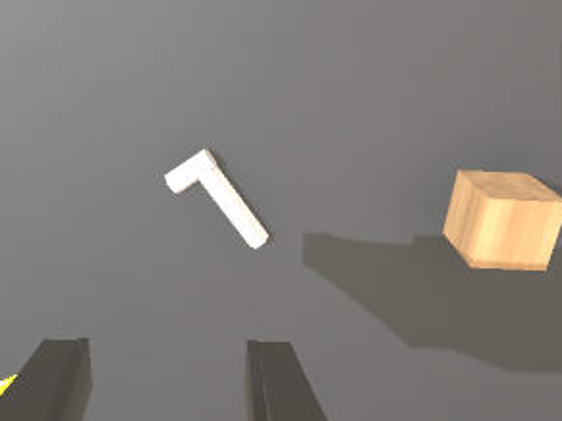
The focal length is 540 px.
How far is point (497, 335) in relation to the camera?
26.4 centimetres

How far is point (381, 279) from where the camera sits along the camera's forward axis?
0.801ft

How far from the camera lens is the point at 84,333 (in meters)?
0.241

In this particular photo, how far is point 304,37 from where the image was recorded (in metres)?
0.196

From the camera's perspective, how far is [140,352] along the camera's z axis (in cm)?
24.9

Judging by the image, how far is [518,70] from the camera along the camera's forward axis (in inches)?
8.27

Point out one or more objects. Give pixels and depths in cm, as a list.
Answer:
- cube [503, 221]: 20.5 cm
- hex key [221, 194]: 21.0 cm

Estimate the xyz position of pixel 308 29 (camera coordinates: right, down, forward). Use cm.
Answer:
(0.8, -6.5, 19.5)

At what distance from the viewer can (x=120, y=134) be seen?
203 millimetres

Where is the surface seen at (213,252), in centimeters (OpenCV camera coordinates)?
(-3.1, 1.7, 23.0)

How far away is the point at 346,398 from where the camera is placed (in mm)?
273
